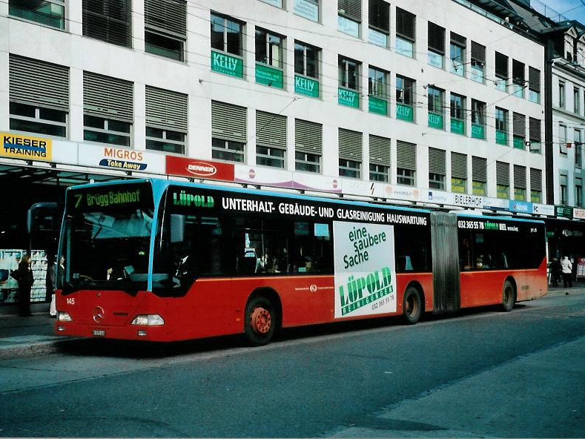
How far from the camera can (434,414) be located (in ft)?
24.1

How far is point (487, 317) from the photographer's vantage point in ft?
65.4

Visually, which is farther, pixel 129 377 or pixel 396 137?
pixel 396 137

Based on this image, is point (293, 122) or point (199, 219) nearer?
point (199, 219)

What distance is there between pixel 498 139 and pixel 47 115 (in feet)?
92.1

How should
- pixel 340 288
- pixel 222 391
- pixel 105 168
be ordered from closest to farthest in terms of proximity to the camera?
pixel 222 391 < pixel 340 288 < pixel 105 168

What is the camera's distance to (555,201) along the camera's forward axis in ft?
154

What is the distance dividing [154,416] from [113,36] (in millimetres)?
16775

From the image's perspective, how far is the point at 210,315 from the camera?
1219cm

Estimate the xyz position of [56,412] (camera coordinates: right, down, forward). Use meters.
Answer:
(-2.28, 1.87, 7.21)

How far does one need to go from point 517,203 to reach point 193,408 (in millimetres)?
37297

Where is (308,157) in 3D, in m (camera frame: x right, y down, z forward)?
(0.60, -2.39, 28.92)

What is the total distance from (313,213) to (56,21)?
33.5ft

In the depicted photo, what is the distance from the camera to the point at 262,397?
26.5 ft

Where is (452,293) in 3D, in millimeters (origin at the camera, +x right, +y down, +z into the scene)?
(4181, 1926, 19569)

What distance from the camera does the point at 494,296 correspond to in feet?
70.9

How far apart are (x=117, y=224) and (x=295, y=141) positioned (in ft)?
54.8

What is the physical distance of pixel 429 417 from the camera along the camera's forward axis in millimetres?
7220

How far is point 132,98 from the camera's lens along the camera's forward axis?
72.6 feet

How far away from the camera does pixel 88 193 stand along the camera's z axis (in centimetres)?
1227

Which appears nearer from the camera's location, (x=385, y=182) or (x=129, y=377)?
(x=129, y=377)

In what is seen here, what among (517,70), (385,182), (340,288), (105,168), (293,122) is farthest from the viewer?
(517,70)

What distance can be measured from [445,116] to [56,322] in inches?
1105
